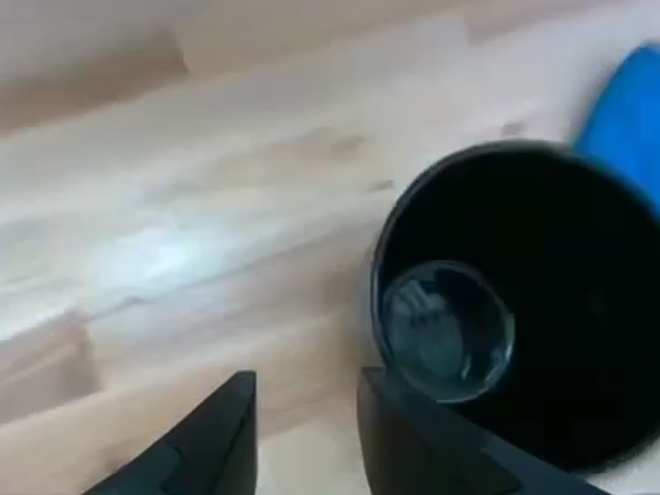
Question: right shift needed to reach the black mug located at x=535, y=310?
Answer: yep

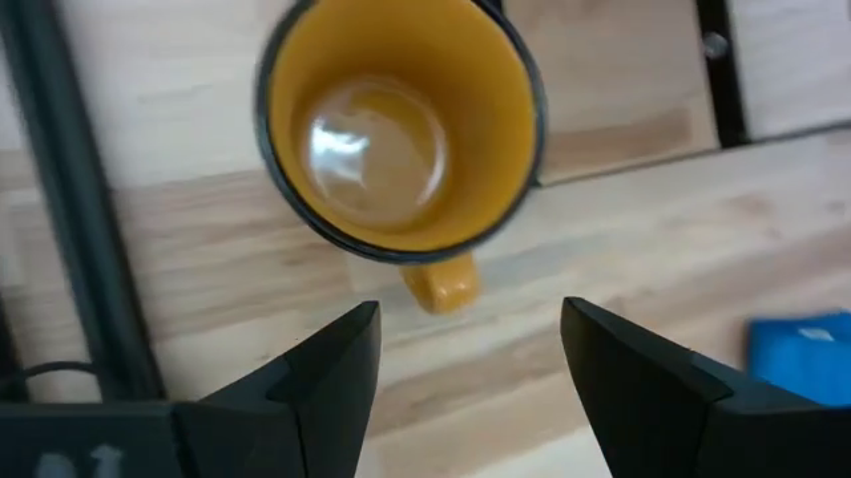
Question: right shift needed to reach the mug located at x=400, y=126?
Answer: nope

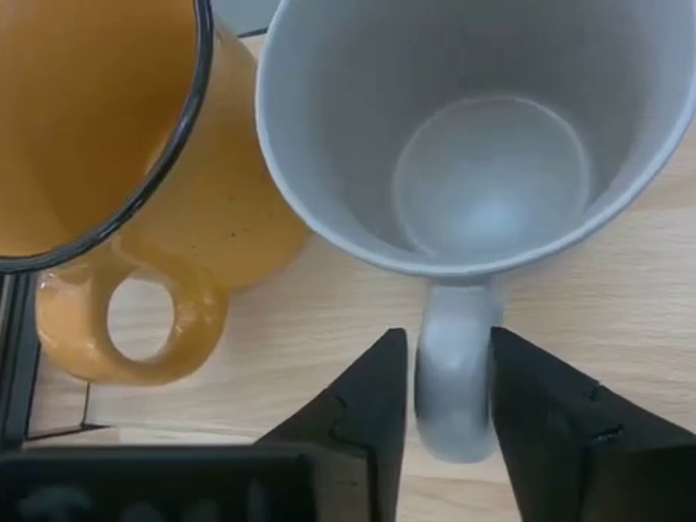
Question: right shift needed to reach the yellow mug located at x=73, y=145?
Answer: nope

